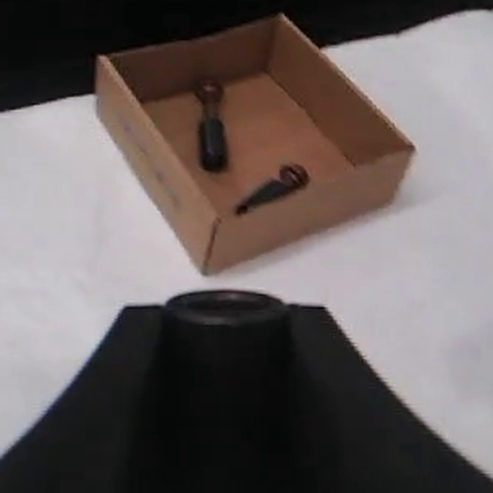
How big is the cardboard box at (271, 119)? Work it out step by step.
True span ≈ 15.7 cm
Endpoints: (136, 173), (356, 87)
Span in the image = √((356 − 136)² + (173 − 87)²) = 236 px
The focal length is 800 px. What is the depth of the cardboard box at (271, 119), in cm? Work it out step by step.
Distance = focal length × true span ÷ span in the image = 800 × 15.7 ÷ 236 = 53.2 cm
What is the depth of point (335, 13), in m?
0.690
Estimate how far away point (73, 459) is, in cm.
7.6
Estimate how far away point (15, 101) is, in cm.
54.7
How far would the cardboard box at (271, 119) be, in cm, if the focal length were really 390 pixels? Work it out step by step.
Distance = focal length × true span ÷ span in the image = 390 × 15.7 ÷ 236 = 25.9 cm
